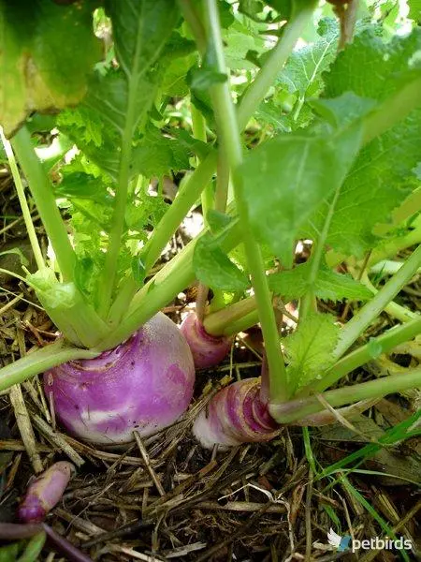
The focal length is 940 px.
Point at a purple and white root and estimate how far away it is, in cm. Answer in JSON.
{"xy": [235, 417], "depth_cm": 61.7}
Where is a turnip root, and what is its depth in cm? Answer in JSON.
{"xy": [126, 386], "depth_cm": 60.5}
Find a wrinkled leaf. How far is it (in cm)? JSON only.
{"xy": [293, 183], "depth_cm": 42.2}
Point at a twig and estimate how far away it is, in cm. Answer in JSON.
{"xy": [25, 427], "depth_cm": 62.2}
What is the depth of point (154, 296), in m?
0.566
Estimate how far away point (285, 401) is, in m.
0.591
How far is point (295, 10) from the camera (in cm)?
50.6
